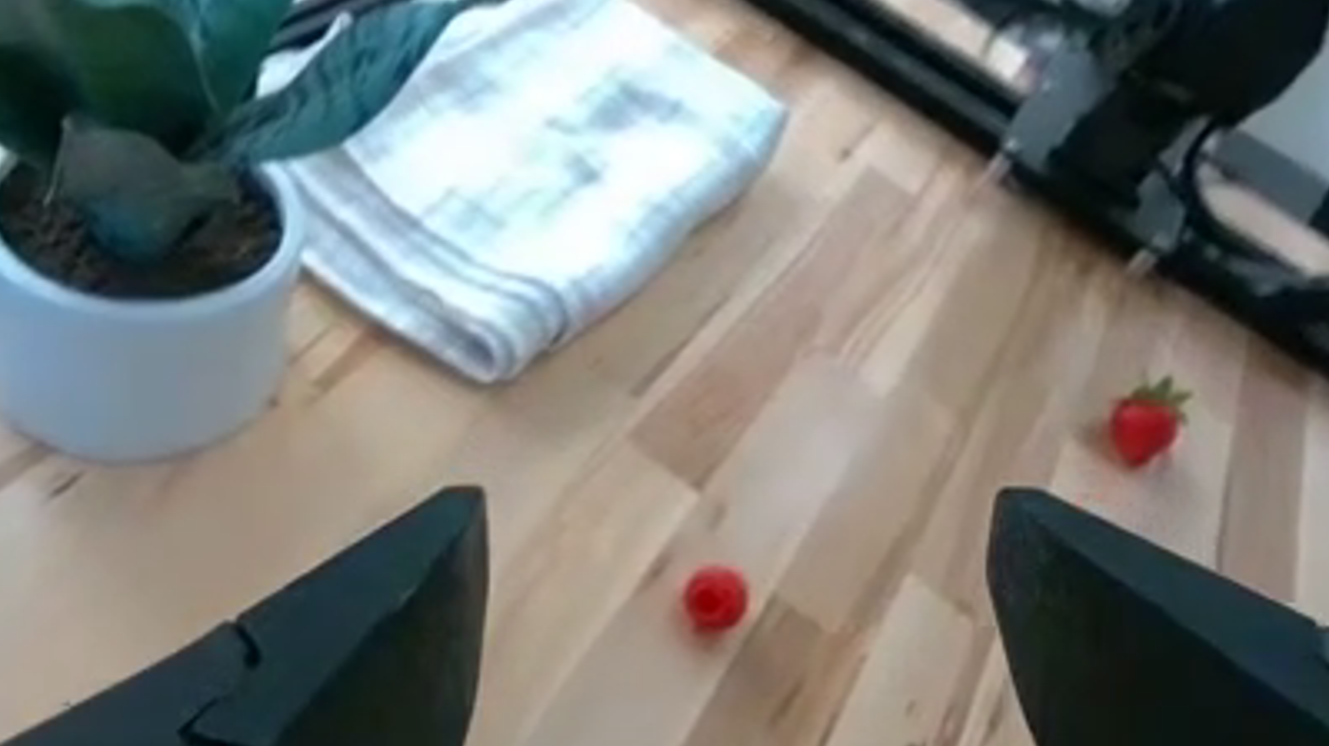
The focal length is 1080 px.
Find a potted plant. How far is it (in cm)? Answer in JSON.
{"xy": [91, 44], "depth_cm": 22.7}
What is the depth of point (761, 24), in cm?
71.5
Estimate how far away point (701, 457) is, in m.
0.450
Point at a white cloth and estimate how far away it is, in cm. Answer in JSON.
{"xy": [571, 134], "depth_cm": 52.3}
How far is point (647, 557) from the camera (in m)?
0.409
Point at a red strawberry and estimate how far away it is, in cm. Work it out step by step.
Position in the image: (1147, 417)
Opposite edges: (1115, 452), (1177, 391)
Span in the image = √((1177 - 1115)² + (452 - 391)²) = 87 px
Real span ≈ 4.3 cm
Distance = focal length · real span / span in the image = 1080 · 4.3 / 87 = 53.4 cm
